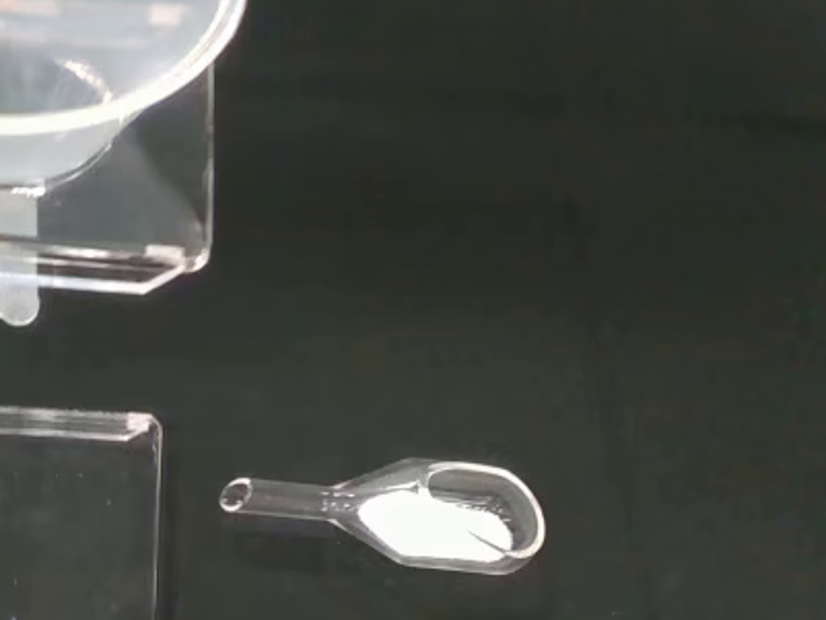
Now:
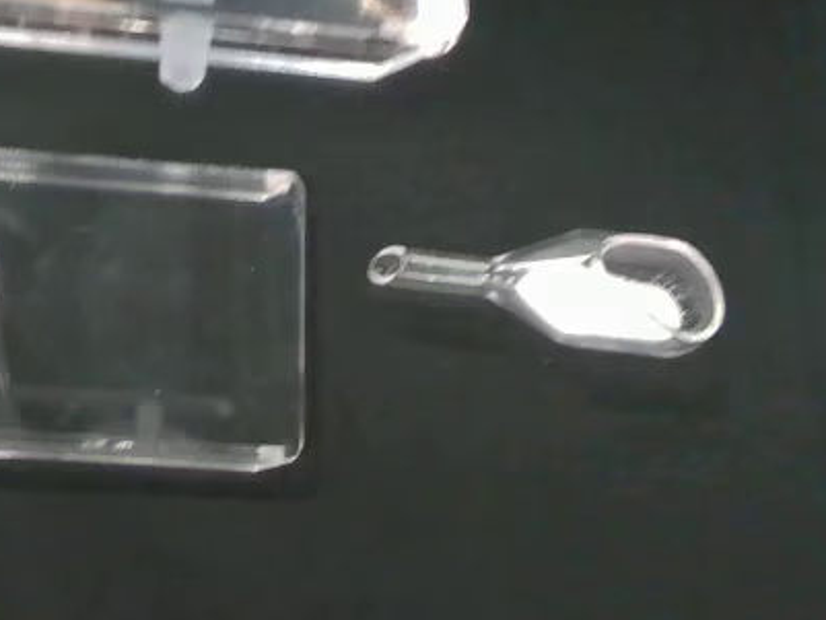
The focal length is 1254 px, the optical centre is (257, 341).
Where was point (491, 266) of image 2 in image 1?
[330, 493]
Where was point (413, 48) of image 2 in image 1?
[174, 266]
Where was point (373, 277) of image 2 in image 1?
[224, 505]
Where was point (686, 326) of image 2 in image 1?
[515, 546]
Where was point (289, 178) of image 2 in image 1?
[148, 419]
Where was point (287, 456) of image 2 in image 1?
out of view
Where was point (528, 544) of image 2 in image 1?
out of view
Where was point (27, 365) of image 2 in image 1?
out of view
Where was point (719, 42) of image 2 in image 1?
[534, 300]
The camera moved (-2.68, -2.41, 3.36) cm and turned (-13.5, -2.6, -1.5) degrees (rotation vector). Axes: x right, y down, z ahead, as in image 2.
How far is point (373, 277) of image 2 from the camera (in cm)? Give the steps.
In image 1: (224, 505)
Lens distortion: small
With the camera's turn undone = (224, 505) rotated by (13.5, 2.6, 1.5) degrees = (281, 208)
Parallax in x = 281 - 373 = -92 px
Pixels from centre = 281 - 257 = 24 px
Depth = (focal length * move right - pixels from centre * move ahead) / parallax = (1254 * (-2.68) - 24 * 3.36) / (-92) = (-3360.72 - 80.64) / (-92) = -3441.36 / (-92) = 37.4 cm
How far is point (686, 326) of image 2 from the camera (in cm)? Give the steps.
In image 1: (515, 546)
Lens distortion: small
With the camera's turn undone = (515, 546) rotated by (13.5, 2.6, 1.5) degrees = (570, 257)
Parallax in x = 570 - 686 = -116 px
Pixels from centre = 570 - 257 = 313 px
Depth = (focal length * move right - pixels from centre * move ahead) / parallax = (1254 * (-2.68) - 313 * 3.36) / (-116) = (-3360.72 - 1051.68) / (-116) = -4412.4 / (-116) = 38.0 cm
